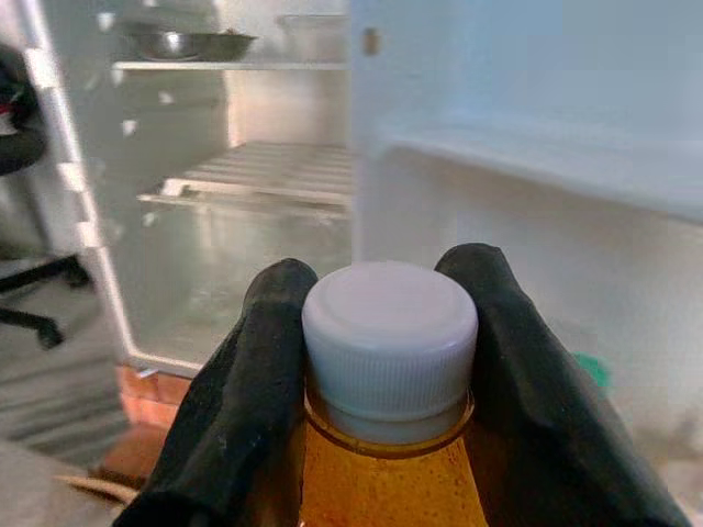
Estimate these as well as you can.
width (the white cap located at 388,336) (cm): 2.6
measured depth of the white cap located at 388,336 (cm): 6.4
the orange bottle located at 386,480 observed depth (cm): 7.2
